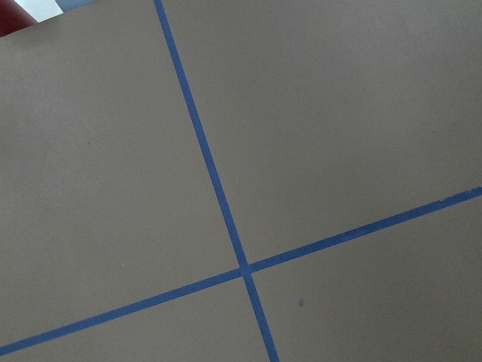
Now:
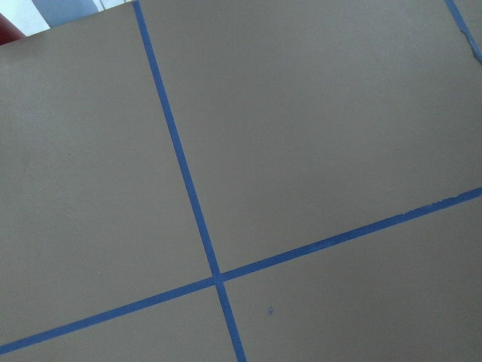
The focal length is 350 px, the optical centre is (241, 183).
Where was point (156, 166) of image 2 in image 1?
[178, 154]
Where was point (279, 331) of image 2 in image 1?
[310, 324]
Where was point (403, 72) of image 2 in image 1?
[438, 49]
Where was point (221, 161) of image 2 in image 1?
[245, 148]
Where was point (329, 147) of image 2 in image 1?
[360, 131]
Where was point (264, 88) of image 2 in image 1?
[290, 70]
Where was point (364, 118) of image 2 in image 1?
[397, 99]
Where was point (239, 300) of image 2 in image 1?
[267, 292]
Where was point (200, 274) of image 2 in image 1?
[227, 265]
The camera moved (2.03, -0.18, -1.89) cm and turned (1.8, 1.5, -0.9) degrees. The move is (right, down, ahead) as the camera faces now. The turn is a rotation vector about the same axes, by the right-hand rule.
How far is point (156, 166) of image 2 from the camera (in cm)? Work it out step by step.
Same point in image 1: (178, 154)
Lens distortion: small
Without the rotation = (178, 154) rotated by (-1.8, -1.5, 0.9) degrees = (169, 164)
Disparity in x = 169 − 156 = 13 px
Pixels from centre = 169 − 241 = -72 px
Depth = (focal length × move right − pixels from centre × move ahead) ÷ disparity = (350 × 2.03 − (-72) × (-1.89)) ÷ 13 = (710.5 − 136.08) ÷ 13 = 574.42 ÷ 13 = 44.2 cm
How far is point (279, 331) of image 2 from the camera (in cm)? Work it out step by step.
Same point in image 1: (310, 324)
Lens distortion: small
Without the rotation = (310, 324) rotated by (-1.8, -1.5, 0.9) degrees = (299, 337)
Disparity in x = 299 − 279 = 20 px
Pixels from centre = 299 − 241 = 58 px
Depth = (focal length × move right − pixels from centre × move ahead) ÷ disparity = (350 × 2.03 − 58 × (-1.89)) ÷ 20 = (710.5 − (-109.62)) ÷ 20 = 820.12 ÷ 20 = 41.0 cm
